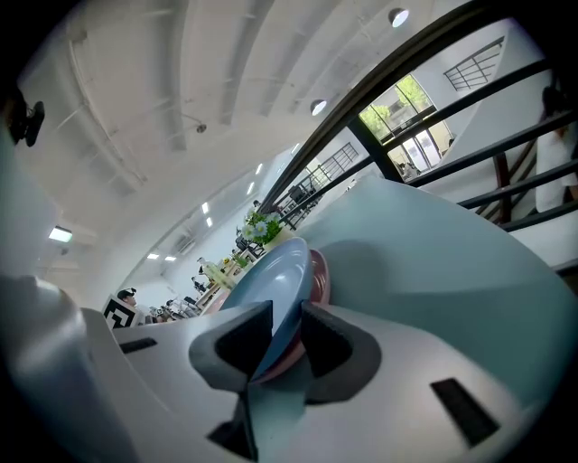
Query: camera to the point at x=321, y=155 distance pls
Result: approx. 479.6 centimetres
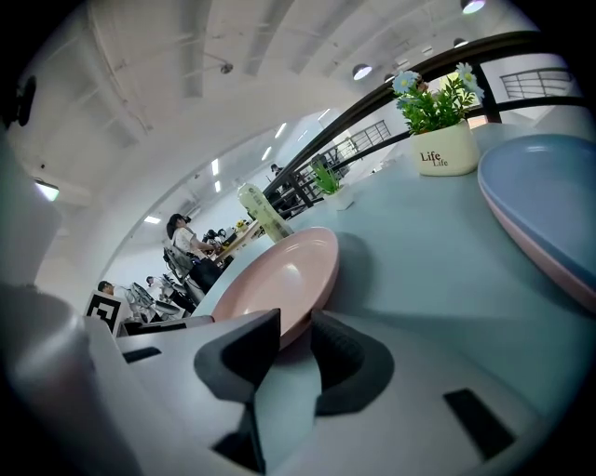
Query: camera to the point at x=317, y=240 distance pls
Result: approx. 21.2 centimetres
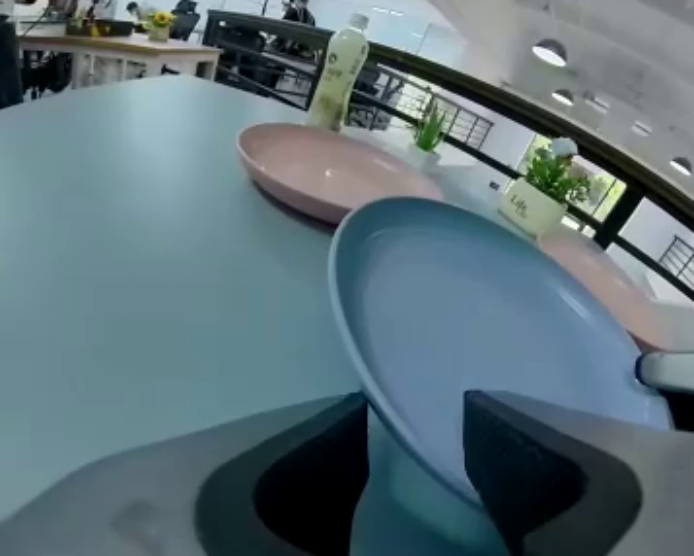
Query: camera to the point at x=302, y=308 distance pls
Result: approx. 18.8 centimetres
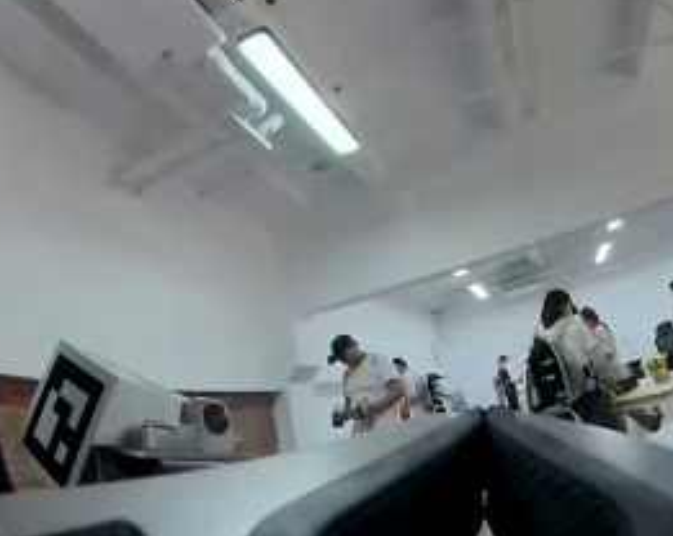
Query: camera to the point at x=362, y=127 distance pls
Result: approx. 329.9 centimetres
